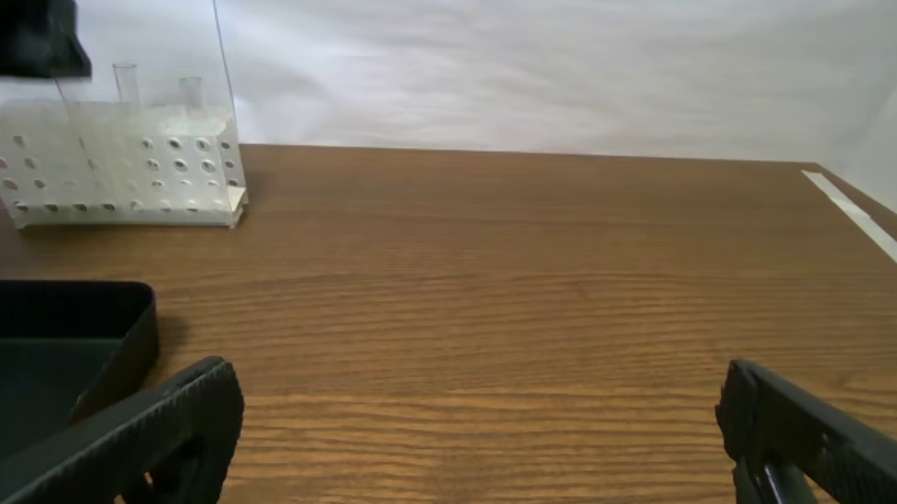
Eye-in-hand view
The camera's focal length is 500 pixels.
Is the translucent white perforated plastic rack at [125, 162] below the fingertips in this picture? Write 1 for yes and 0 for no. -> 0.
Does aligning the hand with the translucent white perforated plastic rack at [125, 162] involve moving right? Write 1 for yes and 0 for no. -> 0
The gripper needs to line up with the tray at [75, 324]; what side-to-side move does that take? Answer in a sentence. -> The TCP must translate sideways to align with the tray at [75, 324], by 266 millimeters to the left.
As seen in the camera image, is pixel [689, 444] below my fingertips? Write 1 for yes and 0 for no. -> 1.
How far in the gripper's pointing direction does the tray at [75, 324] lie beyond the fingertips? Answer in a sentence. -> Along the gripper's pointing direction, the tray at [75, 324] lies ahead of the fingertips by 143 millimeters.
